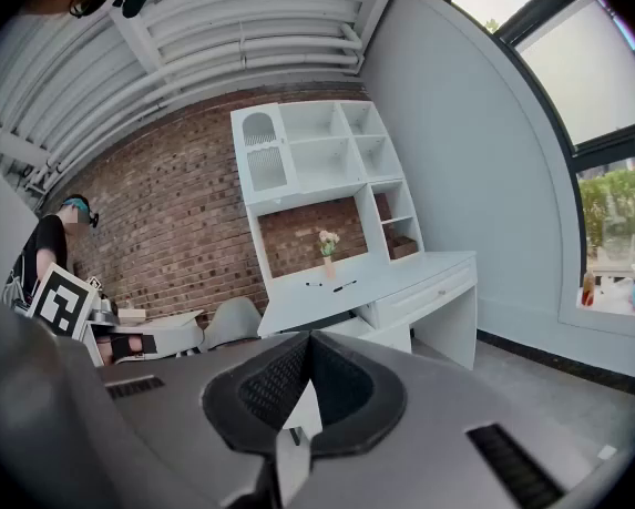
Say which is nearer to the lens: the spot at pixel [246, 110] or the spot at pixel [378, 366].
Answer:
It looks like the spot at pixel [378, 366] is nearer.
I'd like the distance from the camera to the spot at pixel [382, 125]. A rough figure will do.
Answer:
979 millimetres, roughly.
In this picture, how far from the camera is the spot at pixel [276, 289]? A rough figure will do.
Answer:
Around 1043 millimetres.
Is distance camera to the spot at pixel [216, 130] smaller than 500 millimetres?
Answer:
No
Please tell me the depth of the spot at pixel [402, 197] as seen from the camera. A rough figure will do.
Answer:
Approximately 1048 millimetres.
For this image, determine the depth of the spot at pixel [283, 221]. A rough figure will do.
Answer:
Maybe 1155 millimetres.
